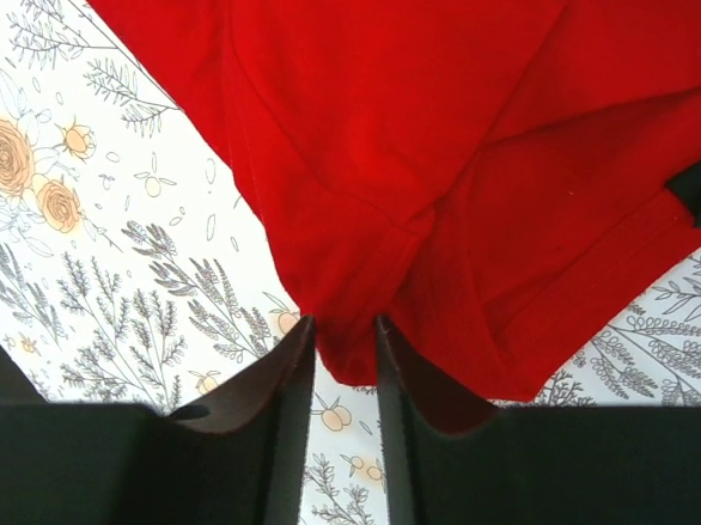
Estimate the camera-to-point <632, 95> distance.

about 133mm

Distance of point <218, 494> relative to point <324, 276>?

about 122mm

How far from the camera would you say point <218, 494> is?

about 52mm

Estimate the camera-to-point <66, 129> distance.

about 224mm

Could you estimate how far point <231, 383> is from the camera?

about 92mm

